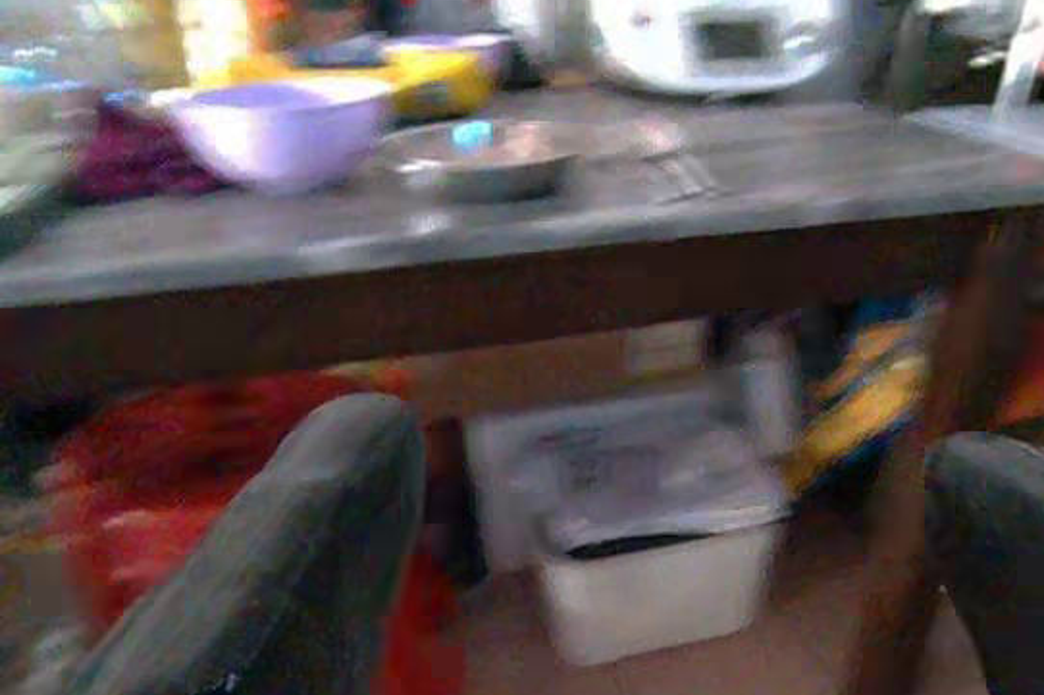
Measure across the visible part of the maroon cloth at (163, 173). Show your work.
True size ≈ 10.0 cm
Edges: (88, 148), (212, 190)
Apparent size = √((212 − 88)² + (190 − 148)²) = 131 px
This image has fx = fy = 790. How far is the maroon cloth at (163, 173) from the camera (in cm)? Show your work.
Depth = focal length × true size ÷ apparent size = 790 × 10.0 ÷ 131 = 60.3 cm
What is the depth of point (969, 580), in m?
0.09
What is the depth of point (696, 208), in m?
0.54
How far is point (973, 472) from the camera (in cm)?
9.2
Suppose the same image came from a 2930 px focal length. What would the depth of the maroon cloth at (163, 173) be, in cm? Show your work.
Depth = focal length × true size ÷ apparent size = 2930 × 10.0 ÷ 131 = 223.7 cm
